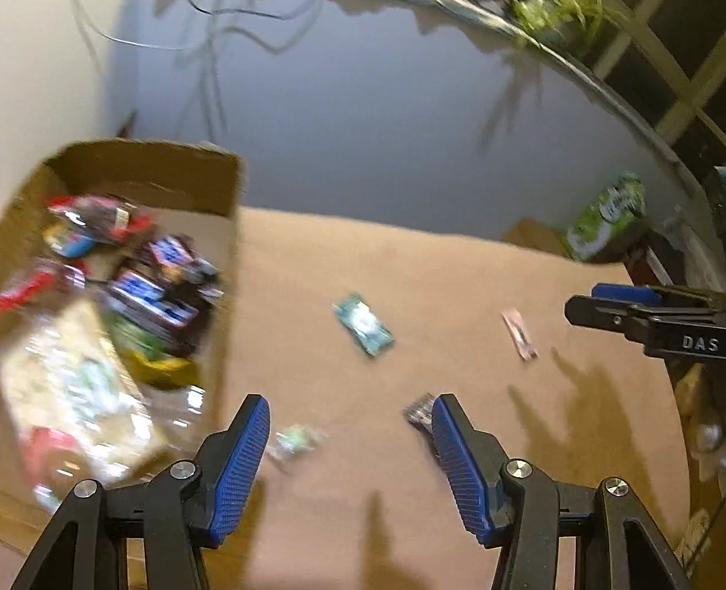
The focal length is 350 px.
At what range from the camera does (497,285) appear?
1.060 ft

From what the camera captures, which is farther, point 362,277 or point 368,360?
point 362,277

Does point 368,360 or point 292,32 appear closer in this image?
point 368,360

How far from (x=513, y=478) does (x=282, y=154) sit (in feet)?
2.279

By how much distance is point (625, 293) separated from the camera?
209 mm

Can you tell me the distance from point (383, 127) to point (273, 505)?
2.107 ft

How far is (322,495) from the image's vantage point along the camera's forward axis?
17.9 centimetres

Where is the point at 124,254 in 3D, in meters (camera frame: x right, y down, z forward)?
(-0.168, -0.030, 0.207)

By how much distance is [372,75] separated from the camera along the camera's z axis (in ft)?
1.731

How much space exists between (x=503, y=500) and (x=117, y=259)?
25.9 cm

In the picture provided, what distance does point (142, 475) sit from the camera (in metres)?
0.126

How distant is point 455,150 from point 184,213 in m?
0.603

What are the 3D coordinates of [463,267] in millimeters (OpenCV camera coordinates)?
(93, -26, 318)

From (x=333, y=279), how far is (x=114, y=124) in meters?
0.496

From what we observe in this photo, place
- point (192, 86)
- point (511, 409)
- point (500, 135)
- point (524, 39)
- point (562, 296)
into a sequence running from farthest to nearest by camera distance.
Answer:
1. point (500, 135)
2. point (192, 86)
3. point (524, 39)
4. point (562, 296)
5. point (511, 409)

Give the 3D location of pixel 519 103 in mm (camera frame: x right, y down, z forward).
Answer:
(316, -387, 581)

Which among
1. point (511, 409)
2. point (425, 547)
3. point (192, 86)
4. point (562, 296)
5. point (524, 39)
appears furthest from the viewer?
point (192, 86)

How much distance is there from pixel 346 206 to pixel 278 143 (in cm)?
22.8

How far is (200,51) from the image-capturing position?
1.428 ft

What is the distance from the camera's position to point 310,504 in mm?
174

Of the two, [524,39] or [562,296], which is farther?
[524,39]

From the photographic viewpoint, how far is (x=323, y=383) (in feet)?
0.712

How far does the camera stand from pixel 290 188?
28.72 inches
